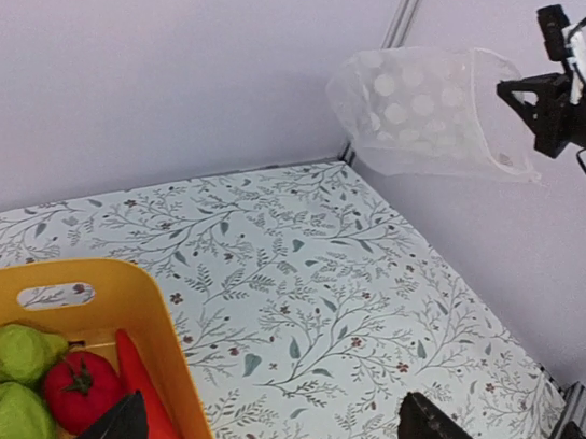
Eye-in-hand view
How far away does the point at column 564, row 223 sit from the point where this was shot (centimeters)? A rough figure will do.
Approximately 52 centimeters
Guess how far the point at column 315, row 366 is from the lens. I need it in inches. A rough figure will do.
Approximately 17 inches
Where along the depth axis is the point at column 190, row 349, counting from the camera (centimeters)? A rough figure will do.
Approximately 39 centimeters
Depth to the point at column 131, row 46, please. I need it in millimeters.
Approximately 429 millimeters
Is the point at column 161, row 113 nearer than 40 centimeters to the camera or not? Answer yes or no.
No
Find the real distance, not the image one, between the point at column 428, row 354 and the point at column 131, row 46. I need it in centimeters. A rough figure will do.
Approximately 60 centimeters
